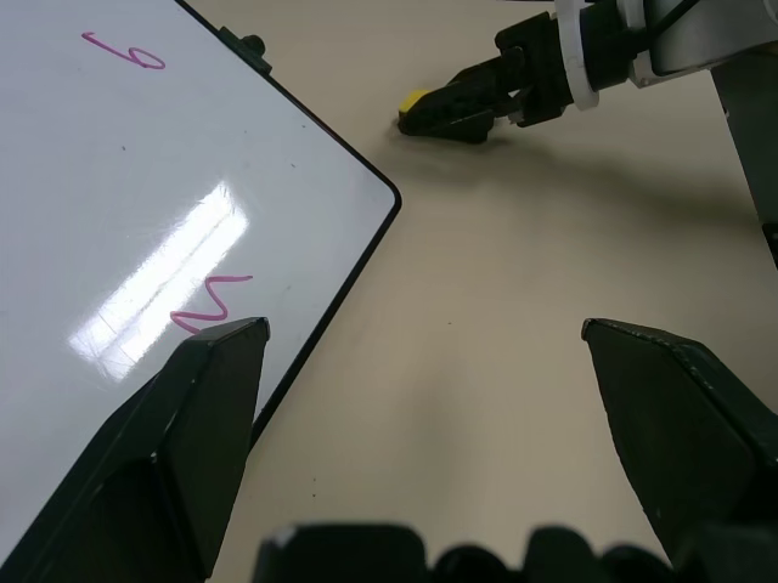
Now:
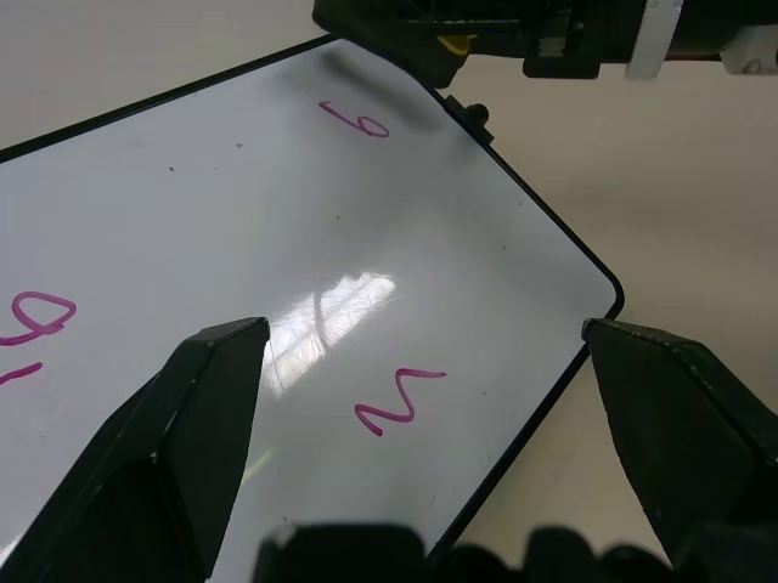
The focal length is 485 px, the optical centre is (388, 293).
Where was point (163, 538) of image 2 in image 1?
on the gripper
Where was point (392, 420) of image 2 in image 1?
[207, 320]
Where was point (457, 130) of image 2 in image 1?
[234, 60]
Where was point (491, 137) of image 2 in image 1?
[269, 67]
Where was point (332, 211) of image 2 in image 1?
[117, 143]
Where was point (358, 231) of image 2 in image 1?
[147, 160]
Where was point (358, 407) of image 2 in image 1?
[173, 313]
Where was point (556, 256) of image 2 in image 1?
[340, 171]
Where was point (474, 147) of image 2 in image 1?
[254, 76]
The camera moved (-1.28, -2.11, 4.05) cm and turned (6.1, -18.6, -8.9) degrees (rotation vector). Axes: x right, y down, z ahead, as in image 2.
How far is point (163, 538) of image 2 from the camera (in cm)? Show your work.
In image 1: it moves with the camera, so can't triangulate
Depth by eye ~ 6.4 cm
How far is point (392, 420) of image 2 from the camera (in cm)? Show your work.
In image 1: (207, 320)
Lens distortion: small
Corrected for the turn = (207, 320) rotated by (-6.1, 18.6, 8.9) degrees = (365, 354)
Parallax in y = 354 - 420 = -66 px
Pixels from centre = 354 - 293 = 61 px
Depth = (focal length * move down - pixels from centre * move ahead) / parallax = (485 * (-2.11) - 61 * 4.05) / (-66) = (-1023.35 - 247.05) / (-66) = -1270.4 / (-66) = 19.2 cm
